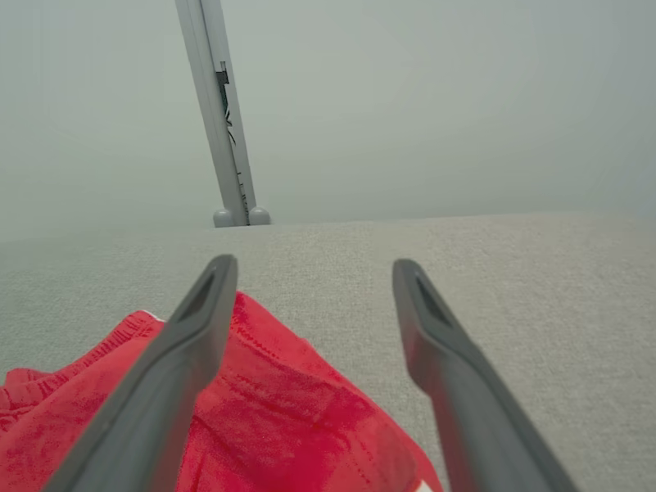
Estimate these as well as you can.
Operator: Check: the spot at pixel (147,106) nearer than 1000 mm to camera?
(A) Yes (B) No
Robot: (A) Yes
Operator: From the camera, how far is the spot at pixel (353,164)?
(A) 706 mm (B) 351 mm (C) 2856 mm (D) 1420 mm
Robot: (A) 706 mm
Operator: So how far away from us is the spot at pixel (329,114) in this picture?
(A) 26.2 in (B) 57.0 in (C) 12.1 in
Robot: (A) 26.2 in
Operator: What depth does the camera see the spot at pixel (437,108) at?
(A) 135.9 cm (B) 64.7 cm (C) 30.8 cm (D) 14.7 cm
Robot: (B) 64.7 cm
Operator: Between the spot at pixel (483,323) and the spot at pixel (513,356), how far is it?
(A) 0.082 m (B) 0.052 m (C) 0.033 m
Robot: (C) 0.033 m
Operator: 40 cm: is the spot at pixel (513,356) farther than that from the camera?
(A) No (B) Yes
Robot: (A) No
